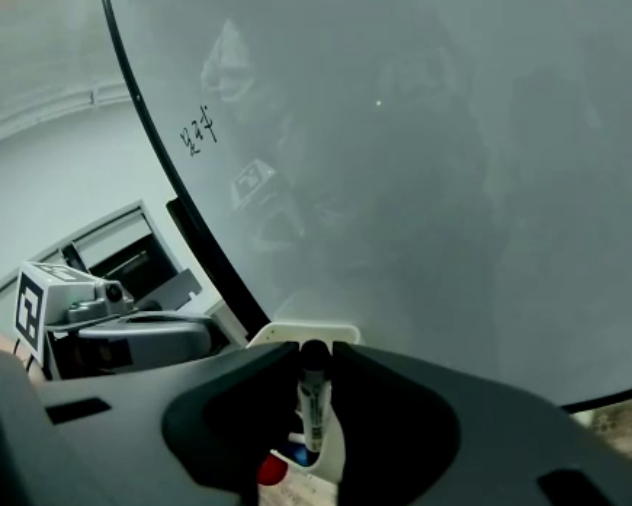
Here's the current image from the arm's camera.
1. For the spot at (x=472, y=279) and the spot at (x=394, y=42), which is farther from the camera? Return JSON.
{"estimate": "spot at (x=472, y=279)"}
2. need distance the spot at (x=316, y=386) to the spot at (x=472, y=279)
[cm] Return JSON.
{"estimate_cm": 10.0}
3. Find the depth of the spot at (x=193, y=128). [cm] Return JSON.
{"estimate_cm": 14.5}
